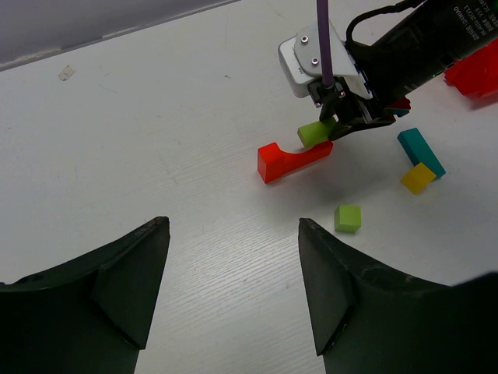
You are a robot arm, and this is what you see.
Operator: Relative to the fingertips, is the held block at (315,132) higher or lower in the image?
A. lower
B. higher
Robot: B.
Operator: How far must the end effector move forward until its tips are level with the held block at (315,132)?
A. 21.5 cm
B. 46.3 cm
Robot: A.
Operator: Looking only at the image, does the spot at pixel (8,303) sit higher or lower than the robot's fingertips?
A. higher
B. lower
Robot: B.
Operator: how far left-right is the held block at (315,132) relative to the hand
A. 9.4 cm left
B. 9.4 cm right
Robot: B.
